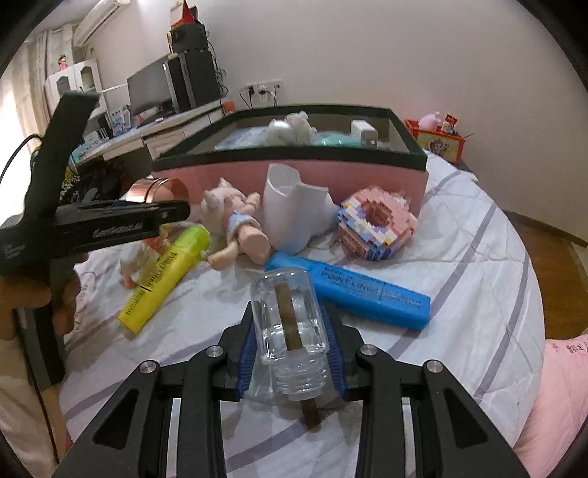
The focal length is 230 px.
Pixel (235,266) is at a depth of 16.1 centimetres.
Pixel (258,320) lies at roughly 9.9 centimetres from the camera.
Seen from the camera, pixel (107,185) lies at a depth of 132.7 centimetres.
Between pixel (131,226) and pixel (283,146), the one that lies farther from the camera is pixel (283,146).
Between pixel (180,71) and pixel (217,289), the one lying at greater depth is pixel (180,71).
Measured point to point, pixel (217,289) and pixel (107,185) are 192.2 centimetres apart.
